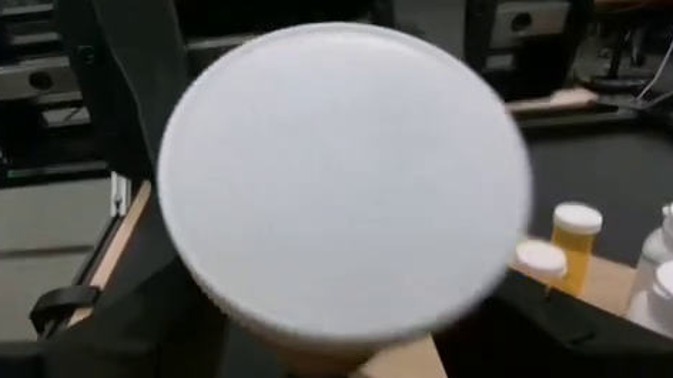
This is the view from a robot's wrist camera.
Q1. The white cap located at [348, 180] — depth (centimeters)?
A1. The white cap located at [348, 180] sits about 5.8cm away.

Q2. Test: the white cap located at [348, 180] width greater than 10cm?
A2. Nope

